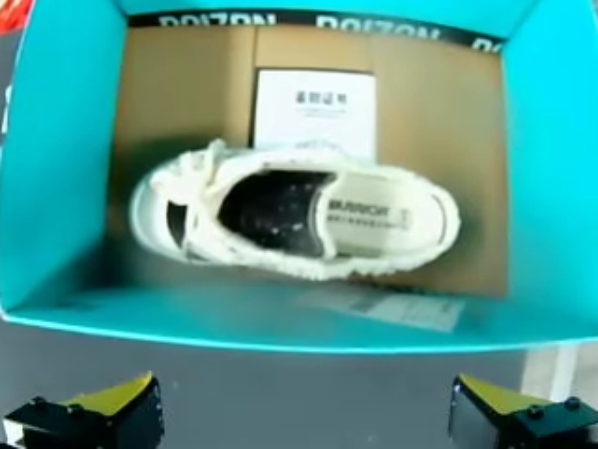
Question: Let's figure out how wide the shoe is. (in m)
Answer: 0.087

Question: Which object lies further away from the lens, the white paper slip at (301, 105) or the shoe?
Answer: white paper slip

